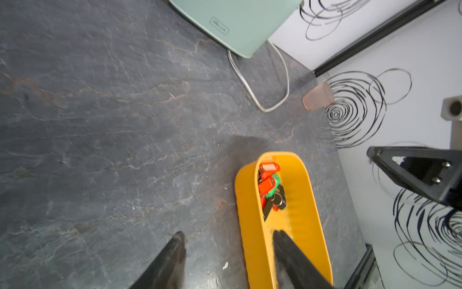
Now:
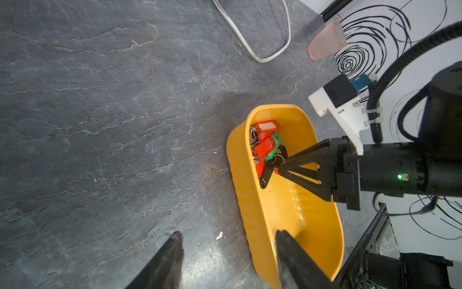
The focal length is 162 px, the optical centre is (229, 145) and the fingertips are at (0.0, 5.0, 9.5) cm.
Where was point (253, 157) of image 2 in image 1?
[258, 192]
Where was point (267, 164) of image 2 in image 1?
[267, 201]
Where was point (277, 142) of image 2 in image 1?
[276, 182]
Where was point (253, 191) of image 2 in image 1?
[257, 221]
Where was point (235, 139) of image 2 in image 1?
[244, 176]
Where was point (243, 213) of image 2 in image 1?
[244, 244]
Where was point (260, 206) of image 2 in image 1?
[262, 234]
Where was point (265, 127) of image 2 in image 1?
[267, 168]
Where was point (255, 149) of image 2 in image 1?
[259, 187]
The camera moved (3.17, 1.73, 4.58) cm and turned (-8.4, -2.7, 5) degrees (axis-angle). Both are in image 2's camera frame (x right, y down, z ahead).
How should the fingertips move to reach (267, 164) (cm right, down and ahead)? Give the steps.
Match in image 1: (267, 201)
Lens distortion: small, but non-square pixels can throw off triangulation
Depth by eye ≈ 27.2 cm
Right of the camera ≈ 6.3 cm
Down from the camera ≈ 2.9 cm
Offset = (right, down, depth) - fingertips = (6.3, 2.9, 27.2) - (0.0, 5.0, 9.5) = (6.3, -2.1, 17.7) cm
Between the fingers? no
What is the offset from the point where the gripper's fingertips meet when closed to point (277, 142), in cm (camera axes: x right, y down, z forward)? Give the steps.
Match in image 1: (276, 182)
Lens distortion: small, but non-square pixels can throw off triangulation
Depth by eye ≈ 28.8 cm
Right of the camera = (x - centre x) * depth / focal length = (277 - 229) * 28.8 / 162 = 8.5 cm
Down from the camera = (y - centre y) * depth / focal length = (142 - 145) * 28.8 / 162 = -0.5 cm
Offset = (right, down, depth) - fingertips = (8.5, -0.5, 28.8) - (0.0, 5.0, 9.5) = (8.5, -5.5, 19.3) cm
Between the fingers? no
